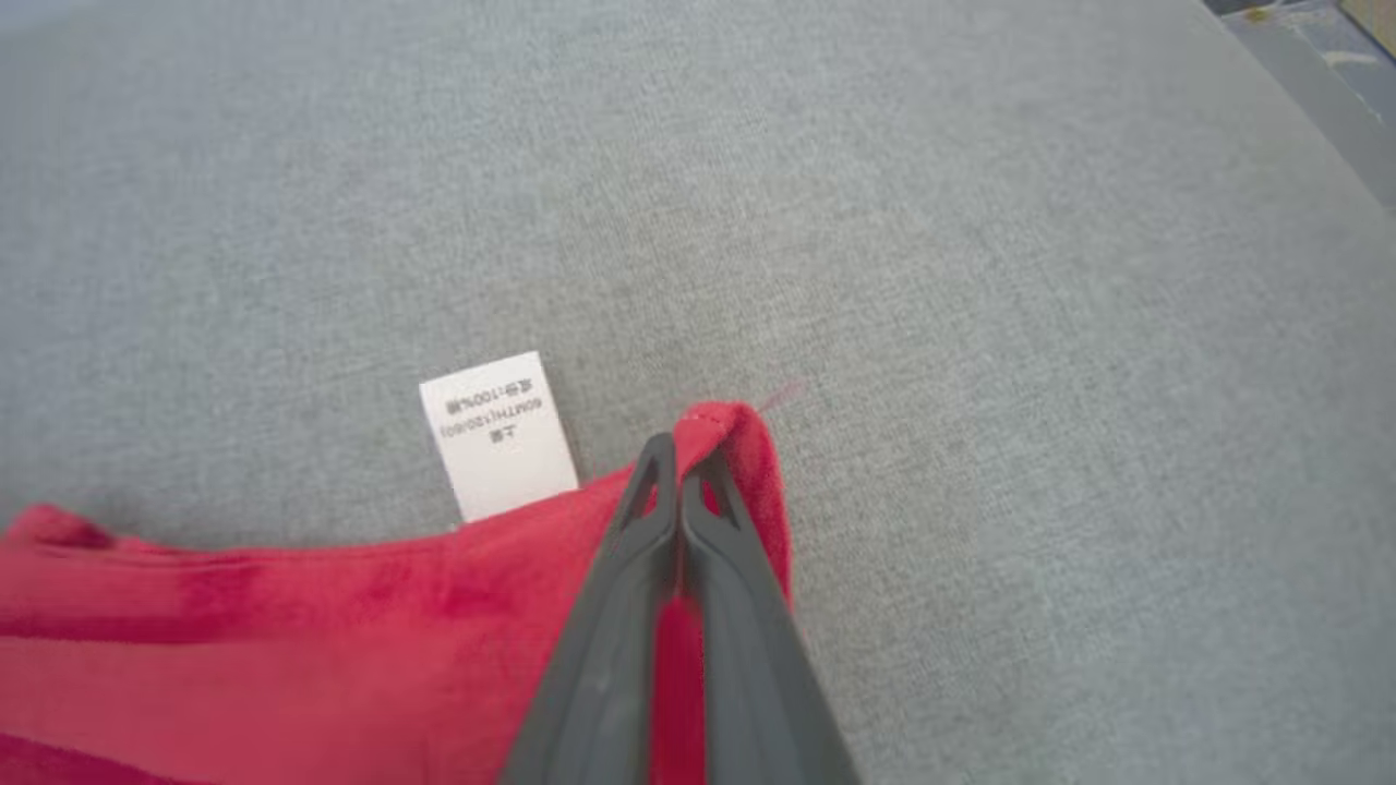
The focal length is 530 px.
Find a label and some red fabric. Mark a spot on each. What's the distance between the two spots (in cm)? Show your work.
Label: at (492, 412), depth ~ 13.6 cm
Red fabric: at (264, 666), depth ~ 11.9 cm
Gap across the image ~ 7.6 cm
Depth gap = 13.6 - 11.9 = 1.7 cm
Distance = sqrt(gap across the image**2 + depth gap**2) = sqrt(7.6**2 + 1.7**2) = 7.8 cm
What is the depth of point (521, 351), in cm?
14.1
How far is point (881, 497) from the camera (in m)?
0.13
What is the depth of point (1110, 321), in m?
0.15
